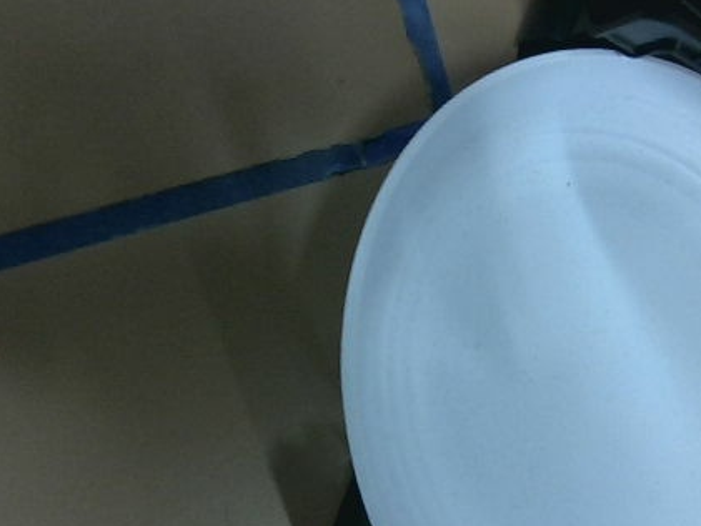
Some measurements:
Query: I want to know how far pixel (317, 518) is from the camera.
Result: Pixel (317, 518) sits about 25 centimeters away.
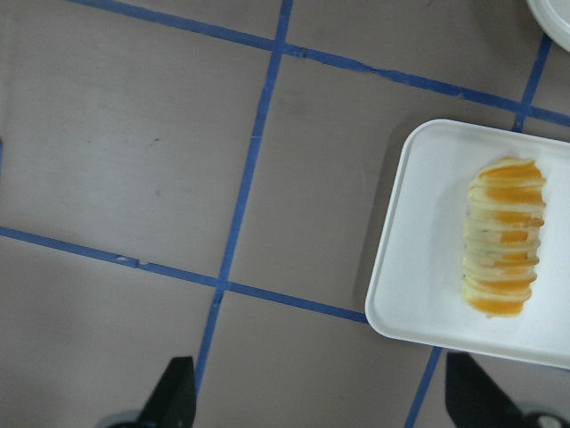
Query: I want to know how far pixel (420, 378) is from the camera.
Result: Pixel (420, 378) sits about 44 centimeters away.
